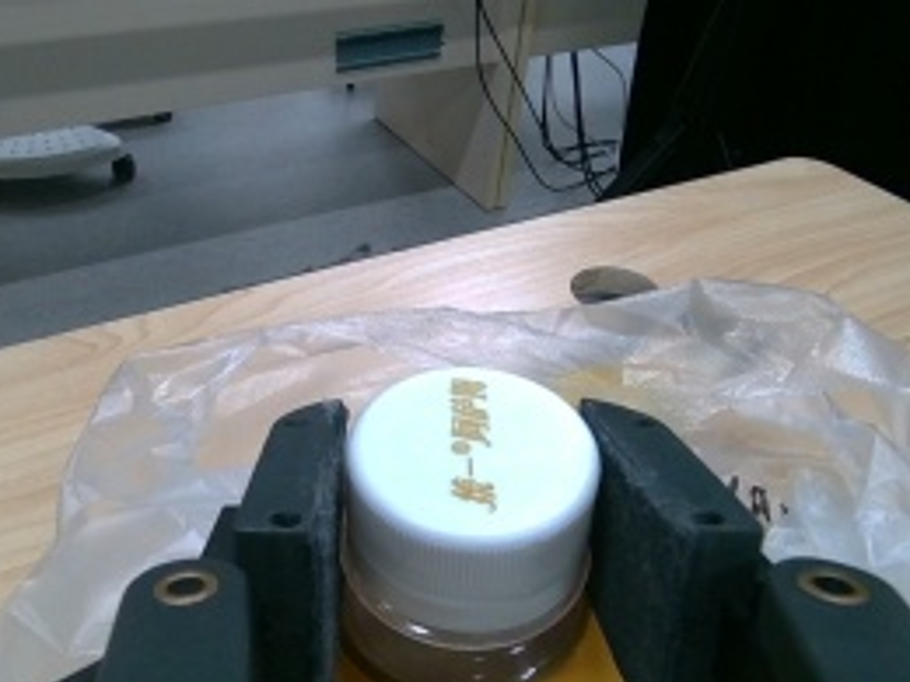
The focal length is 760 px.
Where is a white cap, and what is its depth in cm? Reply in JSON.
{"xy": [470, 452], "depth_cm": 9.3}
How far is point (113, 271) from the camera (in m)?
1.49
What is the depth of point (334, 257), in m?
1.54
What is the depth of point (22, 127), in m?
1.19
